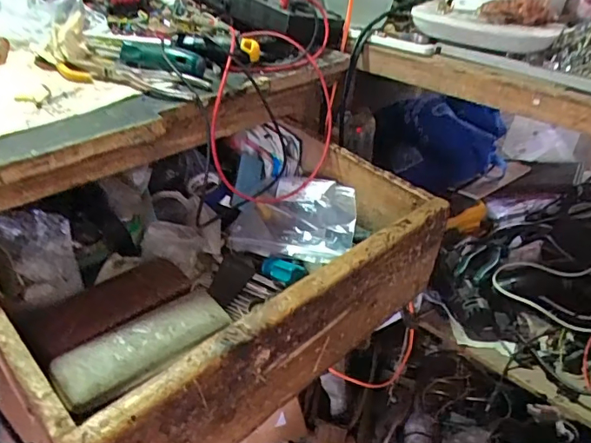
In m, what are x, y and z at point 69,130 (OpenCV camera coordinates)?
(-0.184, -0.074, 0.412)

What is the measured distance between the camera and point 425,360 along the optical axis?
0.960 m

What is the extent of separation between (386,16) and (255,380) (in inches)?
18.73

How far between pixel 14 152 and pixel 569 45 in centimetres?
56.0

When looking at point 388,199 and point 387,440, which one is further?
point 387,440

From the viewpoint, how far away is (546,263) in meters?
0.764

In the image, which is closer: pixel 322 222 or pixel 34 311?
pixel 34 311

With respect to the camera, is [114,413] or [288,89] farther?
[288,89]

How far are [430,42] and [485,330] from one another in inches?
16.69

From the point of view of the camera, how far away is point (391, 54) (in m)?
0.620

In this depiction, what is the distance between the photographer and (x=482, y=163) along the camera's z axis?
2.966 ft

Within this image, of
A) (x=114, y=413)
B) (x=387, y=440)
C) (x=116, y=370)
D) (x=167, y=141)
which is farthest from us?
(x=387, y=440)

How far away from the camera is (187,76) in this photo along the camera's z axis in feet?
1.598

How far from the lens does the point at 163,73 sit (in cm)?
50.2

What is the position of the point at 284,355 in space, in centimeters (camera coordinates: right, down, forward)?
(-0.9, 10.9, 41.2)

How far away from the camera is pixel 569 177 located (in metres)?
0.900

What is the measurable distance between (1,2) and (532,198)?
0.845 m

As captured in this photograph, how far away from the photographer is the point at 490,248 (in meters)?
0.826

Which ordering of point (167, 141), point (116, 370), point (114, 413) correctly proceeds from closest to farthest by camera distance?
point (114, 413), point (116, 370), point (167, 141)

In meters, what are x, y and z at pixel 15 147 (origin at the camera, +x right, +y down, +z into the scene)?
(-0.212, -0.056, 0.385)

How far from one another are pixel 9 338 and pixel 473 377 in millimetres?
816

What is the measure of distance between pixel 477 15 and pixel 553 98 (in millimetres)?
157

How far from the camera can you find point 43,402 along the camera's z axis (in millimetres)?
319
